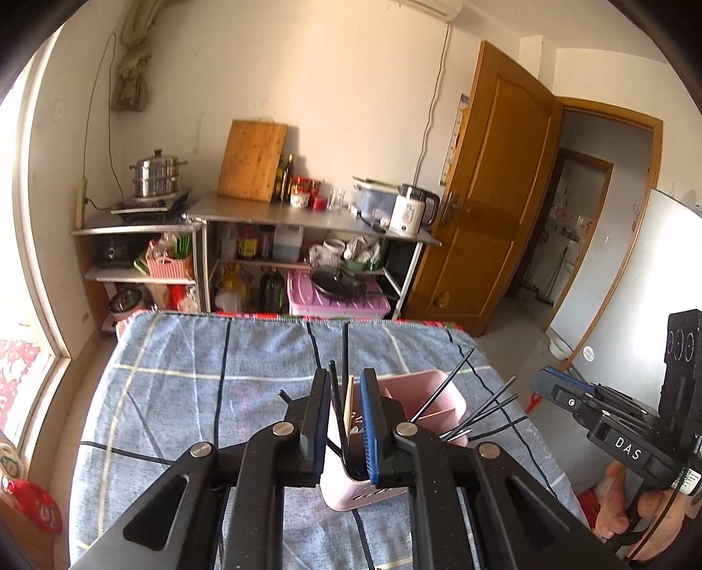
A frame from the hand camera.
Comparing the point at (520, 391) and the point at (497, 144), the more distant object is the point at (520, 391).
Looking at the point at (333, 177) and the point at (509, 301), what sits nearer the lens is the point at (333, 177).
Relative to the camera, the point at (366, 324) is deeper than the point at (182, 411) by 10.6 inches.
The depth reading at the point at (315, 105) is 45.8 inches.
